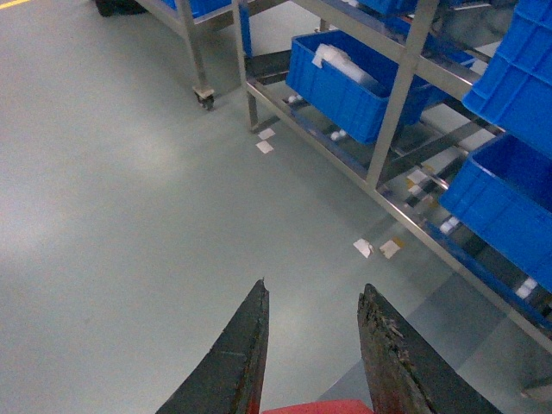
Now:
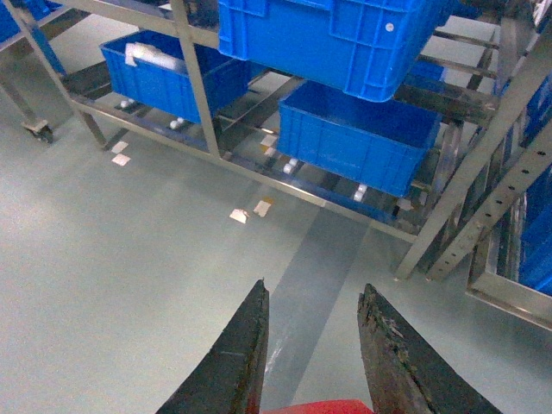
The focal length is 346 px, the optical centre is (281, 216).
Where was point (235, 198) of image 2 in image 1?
[364, 227]
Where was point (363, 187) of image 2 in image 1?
[532, 283]
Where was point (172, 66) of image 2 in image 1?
[359, 79]
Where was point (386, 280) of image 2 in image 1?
[510, 390]
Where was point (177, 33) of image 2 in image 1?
[400, 58]
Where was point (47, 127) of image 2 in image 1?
[211, 96]
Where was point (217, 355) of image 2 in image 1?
on the gripper
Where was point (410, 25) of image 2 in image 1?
out of view
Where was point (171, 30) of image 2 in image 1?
[394, 54]
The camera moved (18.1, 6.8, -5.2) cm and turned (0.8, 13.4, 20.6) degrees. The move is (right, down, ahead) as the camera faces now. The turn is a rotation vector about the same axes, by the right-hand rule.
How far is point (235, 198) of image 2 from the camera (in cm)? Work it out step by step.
Match in image 1: (364, 227)
Lens distortion: small
With the camera's turn undone = (364, 227) rotated by (-0.8, -13.4, -20.6) degrees = (283, 216)
Disparity in x = 283 − 235 = 48 px
Pixels from centre = 283 − 281 = 2 px
Depth = (focal length × move right − pixels from centre × move ahead) ÷ disparity = (346 × 18.1 − 2 × (-5.2)) ÷ 48 = (6262.6 − (-10.4)) ÷ 48 = 6273 ÷ 48 = 130.7 cm
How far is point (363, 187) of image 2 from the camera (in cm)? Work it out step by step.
Match in image 1: (532, 283)
Lens distortion: small
With the camera's turn undone = (532, 283) rotated by (-0.8, -13.4, -20.6) degrees = (433, 211)
Disparity in x = 433 − 363 = 70 px
Pixels from centre = 433 − 281 = 152 px
Depth = (focal length × move right − pixels from centre × move ahead) ÷ disparity = (346 × 18.1 − 152 × (-5.2)) ÷ 70 = (6262.6 − (-790.4)) ÷ 70 = 7053 ÷ 70 = 100.8 cm
